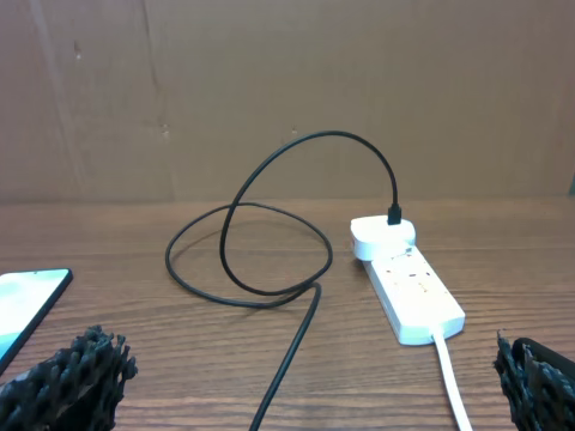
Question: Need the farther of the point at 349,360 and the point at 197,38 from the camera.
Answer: the point at 197,38

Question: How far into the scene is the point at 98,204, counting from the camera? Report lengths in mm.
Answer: 642 millimeters

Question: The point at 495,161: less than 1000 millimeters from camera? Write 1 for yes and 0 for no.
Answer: 1

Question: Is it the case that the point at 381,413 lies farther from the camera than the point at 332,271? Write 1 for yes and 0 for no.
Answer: 0

